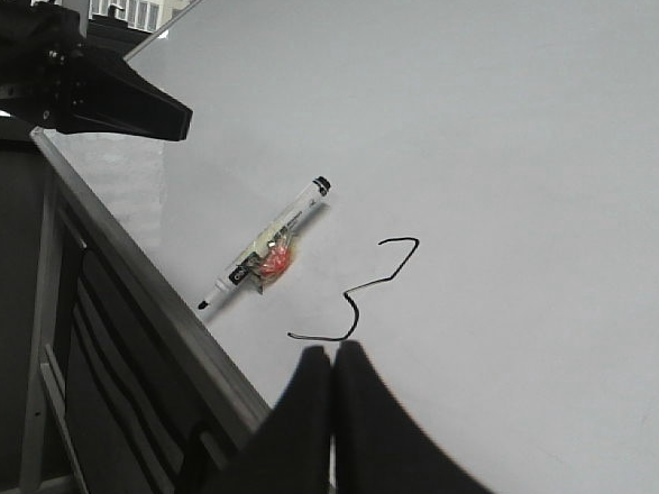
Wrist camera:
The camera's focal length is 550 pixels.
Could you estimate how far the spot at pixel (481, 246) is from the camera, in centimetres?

approx. 35.6 centimetres

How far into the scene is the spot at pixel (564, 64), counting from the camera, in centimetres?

approx. 41.8 centimetres

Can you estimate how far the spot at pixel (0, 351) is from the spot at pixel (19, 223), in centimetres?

approx. 25.1 centimetres

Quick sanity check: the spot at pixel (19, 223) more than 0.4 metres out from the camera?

yes

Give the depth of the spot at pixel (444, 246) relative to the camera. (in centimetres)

approx. 36.9 centimetres

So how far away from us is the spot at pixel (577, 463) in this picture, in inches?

approx. 10.3 inches

